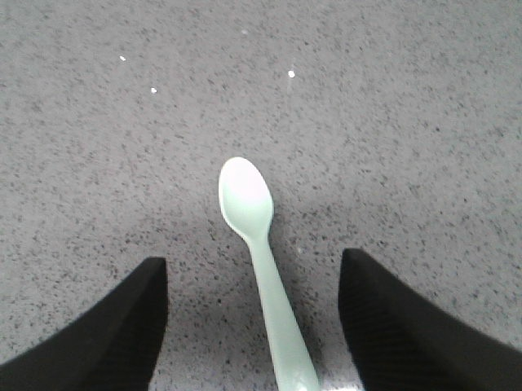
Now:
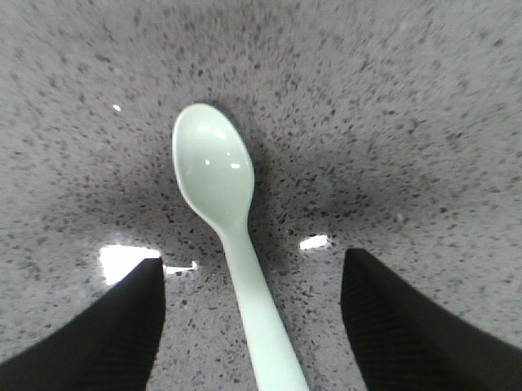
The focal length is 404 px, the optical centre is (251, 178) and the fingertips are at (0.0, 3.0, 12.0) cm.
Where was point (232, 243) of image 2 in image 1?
[257, 250]
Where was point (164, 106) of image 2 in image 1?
[214, 164]
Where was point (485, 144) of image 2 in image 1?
[438, 193]
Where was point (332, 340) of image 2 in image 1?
[335, 339]
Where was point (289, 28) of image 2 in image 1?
[297, 120]
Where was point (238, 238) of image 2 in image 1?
[261, 246]
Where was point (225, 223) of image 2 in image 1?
[252, 236]
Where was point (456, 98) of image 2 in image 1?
[412, 163]
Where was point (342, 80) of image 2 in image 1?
[332, 150]
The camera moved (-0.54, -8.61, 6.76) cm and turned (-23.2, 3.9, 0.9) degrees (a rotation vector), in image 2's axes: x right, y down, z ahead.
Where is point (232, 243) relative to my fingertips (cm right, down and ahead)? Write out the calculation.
Match in image 1: (257, 250)
Lens distortion: small
Corrected for the turn = (257, 250) rotated by (23.2, -3.9, -0.9) degrees = (229, 84)
Disparity in y = 84 − 243 = -159 px
Pixels from centre = 84 − 178 = -94 px
Depth = (focal length × move down − pixels from centre × move ahead) ÷ disparity = (404 × (-8.61) − (-94) × 6.76) ÷ (-159) = (-3478.44 − (-635.44)) ÷ (-159) = -2843 ÷ (-159) = 17.9 cm
Right of the camera = (x − centre x) × depth ÷ focal length = (232 − 251) × 17.9 ÷ 404 = -0.8 cm
Down from the camera = (y − centre y) × depth ÷ focal length = (243 − 178) × 17.9 ÷ 404 = 2.9 cm
From the fingertips = (right, down, depth) − fingertips = (-0.8, 2.9, 17.9) − (0.0, 3.0, 12.0) = (-0.8, -0.1, 5.9) cm
Between the fingers? no
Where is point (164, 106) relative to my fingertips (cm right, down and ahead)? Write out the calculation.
Match in image 1: (214, 164)
Lens distortion: small
Corrected for the turn = (214, 164) rotated by (23.2, -3.9, -0.9) degrees = (179, -12)
Disparity in y = -12 − 106 = -118 px
Pixels from centre = -12 − 178 = -190 px
Depth = (focal length × move down − pixels from centre × move ahead) ÷ disparity = (404 × (-8.61) − (-190) × 6.76) ÷ (-118) = (-3478.44 − (-1284.4)) ÷ (-118) = -2194.04 ÷ (-118) = 18.6 cm
Right of the camera = (x − centre x) × depth ÷ focal length = (164 − 251) × 18.6 ÷ 404 = -4.0 cm
Down from the camera = (y − centre y) × depth ÷ focal length = (106 − 178) × 18.6 ÷ 404 = -3.3 cm
From the fingertips = (right, down, depth) − fingertips = (-4.0, -3.3, 18.6) − (0.0, 3.0, 12.0) = (-4.0, -6.3, 6.6) cm
Between the fingers? no
